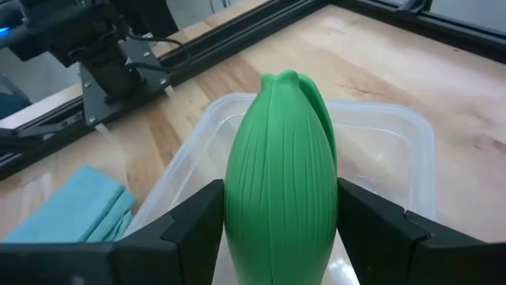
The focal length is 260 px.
- the green ribbed vegetable offset above or below gripper aim (wrist camera): Up 19 millimetres
